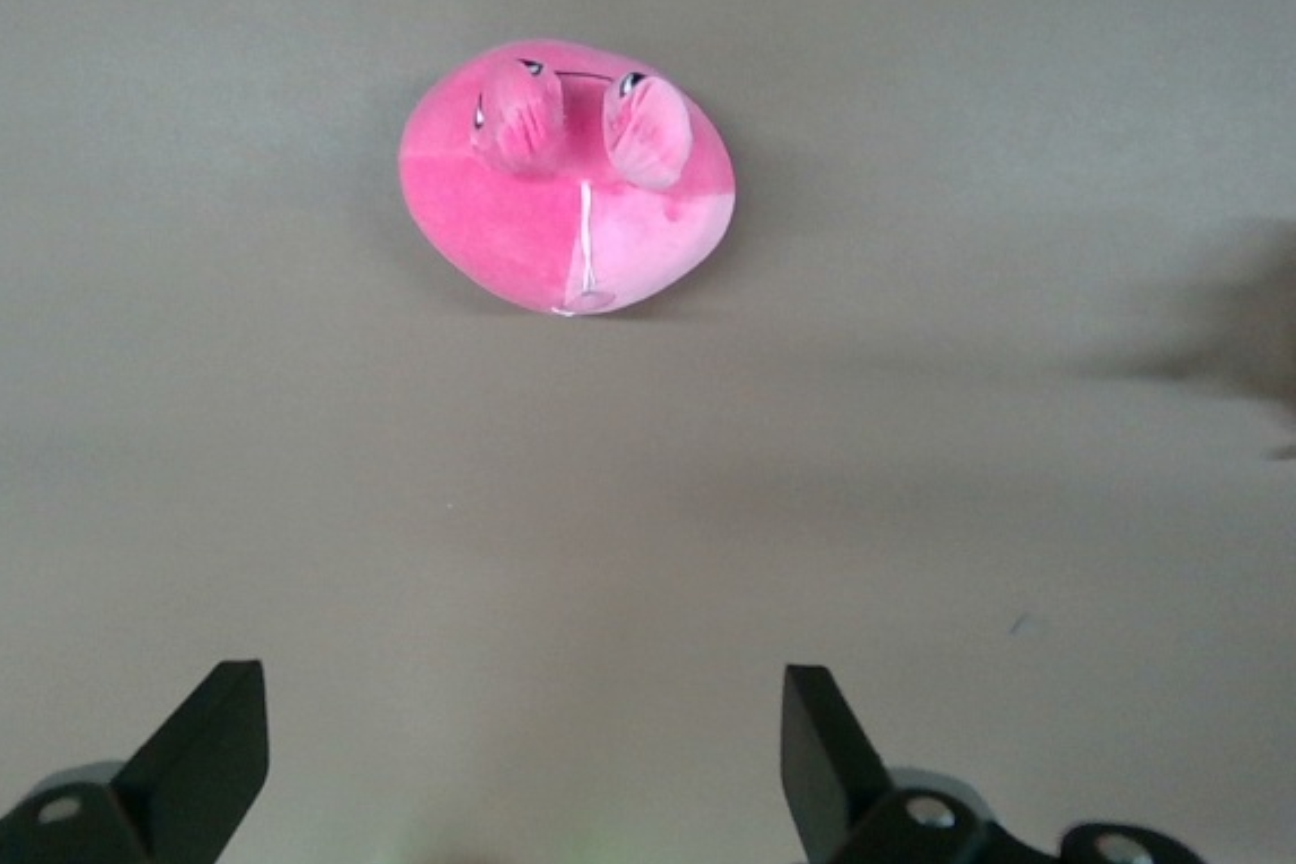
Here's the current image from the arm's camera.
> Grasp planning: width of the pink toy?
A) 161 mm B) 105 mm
A
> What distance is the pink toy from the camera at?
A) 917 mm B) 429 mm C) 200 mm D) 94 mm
B
